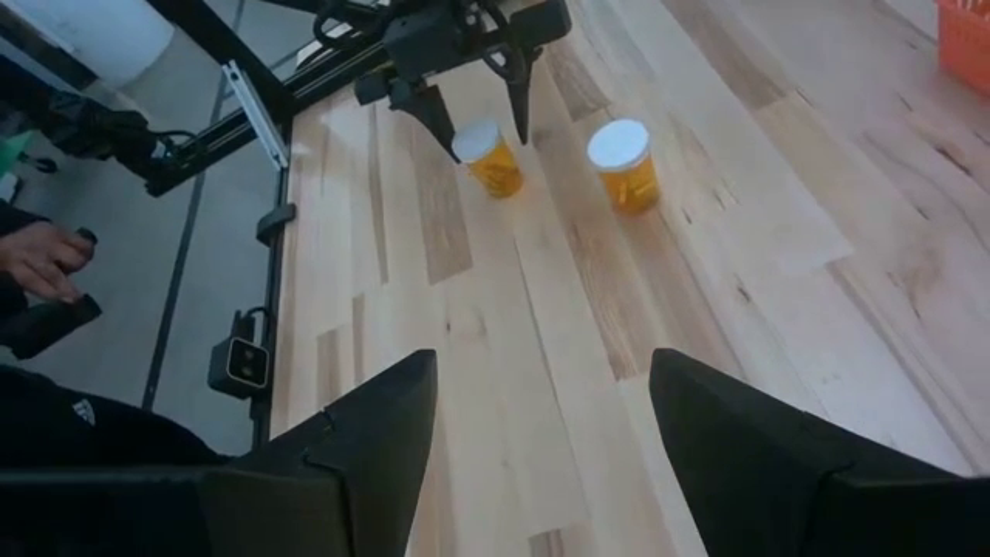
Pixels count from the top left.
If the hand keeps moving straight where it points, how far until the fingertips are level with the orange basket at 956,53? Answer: 27.3 cm
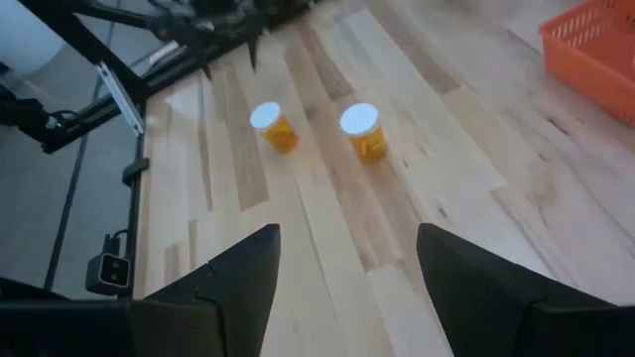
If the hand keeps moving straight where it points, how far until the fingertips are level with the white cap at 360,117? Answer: 27.4 cm
